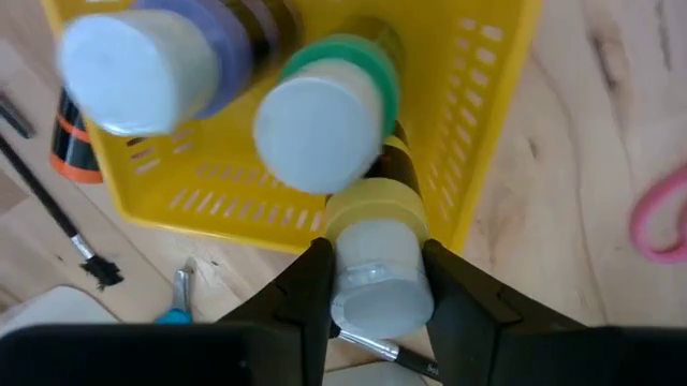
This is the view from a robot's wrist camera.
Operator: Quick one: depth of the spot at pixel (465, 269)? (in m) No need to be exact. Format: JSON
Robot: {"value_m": 0.08}
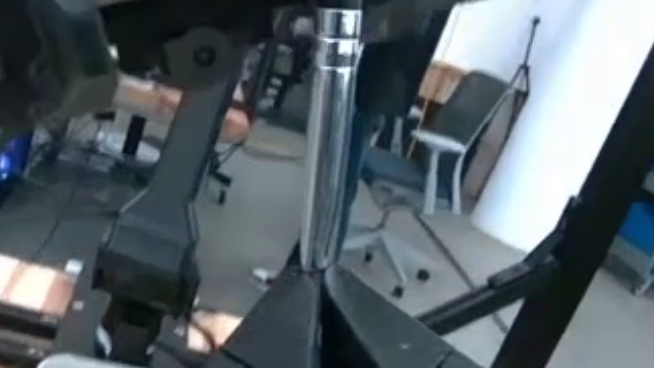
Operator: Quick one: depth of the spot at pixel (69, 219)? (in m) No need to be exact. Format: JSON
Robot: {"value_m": 2.43}
